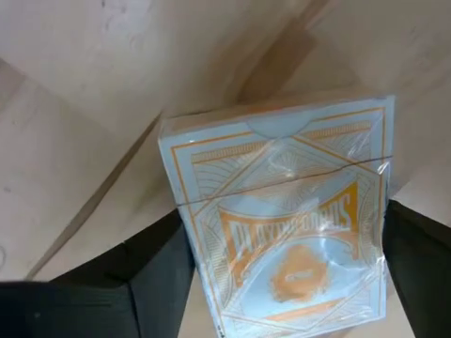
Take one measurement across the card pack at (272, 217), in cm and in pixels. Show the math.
Real size ≈ 5.4 cm
Opposite edges: (181, 218), (383, 216)
Size in pixels = √((383 - 181)² + (218 - 216)²) = 202 px
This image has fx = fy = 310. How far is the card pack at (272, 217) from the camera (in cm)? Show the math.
Distance = focal length · real size / size in pixels = 310 · 5.4 / 202 = 8.3 cm
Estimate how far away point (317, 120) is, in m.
0.070
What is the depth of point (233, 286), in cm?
8.5
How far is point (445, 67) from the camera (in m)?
0.076
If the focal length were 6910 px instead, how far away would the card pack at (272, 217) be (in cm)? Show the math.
Distance = focal length · real size / size in pixels = 6910 · 5.4 / 202 = 184.7 cm
